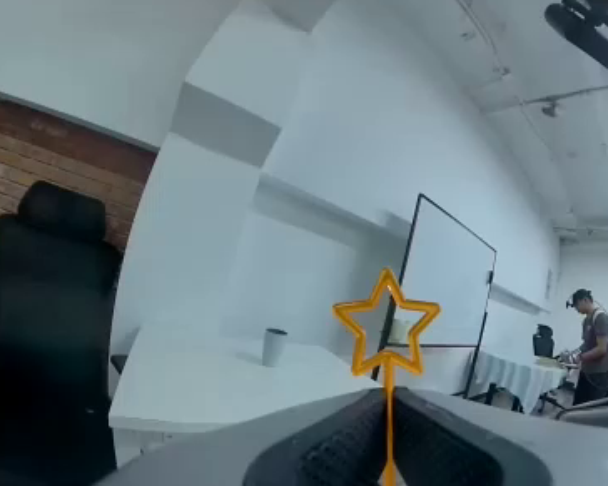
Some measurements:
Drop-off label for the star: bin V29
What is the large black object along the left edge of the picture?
A black chair with a headrest
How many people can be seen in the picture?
There is one person in the picture.
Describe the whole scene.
This is a bright indoor room with white walls, white tables and a section of brick on one side. A whiteboard on a stand is in the middle, and someone is standing at a table in the background. At the front, dark gripper fingers are near an orange star on a stick.
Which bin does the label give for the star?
Bin V29
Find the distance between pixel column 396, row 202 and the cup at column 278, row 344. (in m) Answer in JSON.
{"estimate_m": 1.1}
